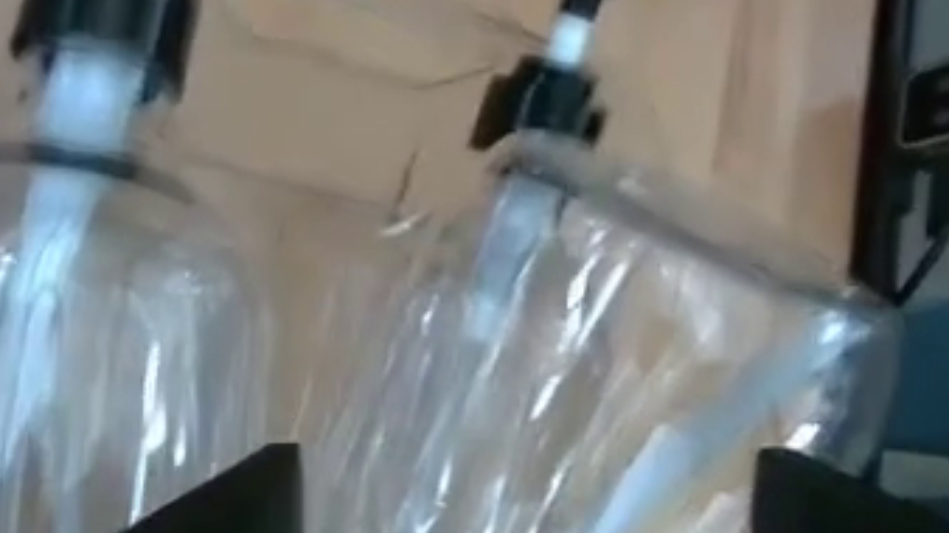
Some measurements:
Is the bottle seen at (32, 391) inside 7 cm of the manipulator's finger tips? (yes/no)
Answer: No.
